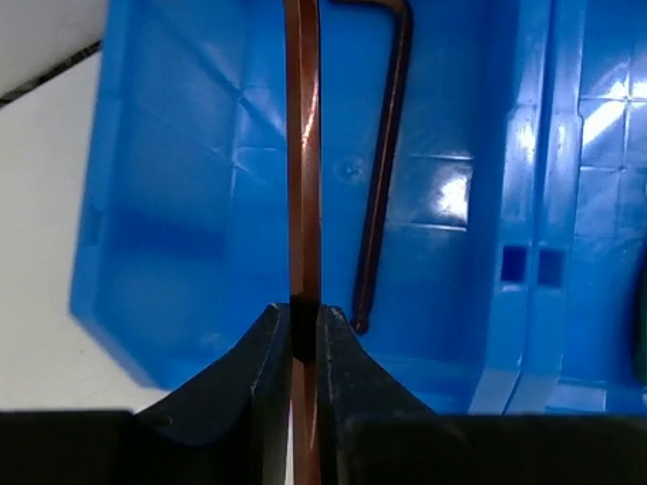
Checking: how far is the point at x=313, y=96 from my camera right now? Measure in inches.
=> I'd say 5.2 in.
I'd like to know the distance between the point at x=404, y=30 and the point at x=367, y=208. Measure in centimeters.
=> It comes to 9.0 cm.
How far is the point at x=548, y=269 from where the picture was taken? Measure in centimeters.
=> Looks like 15.9 cm.
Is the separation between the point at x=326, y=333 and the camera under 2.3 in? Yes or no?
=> No
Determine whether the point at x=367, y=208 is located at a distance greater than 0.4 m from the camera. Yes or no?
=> No
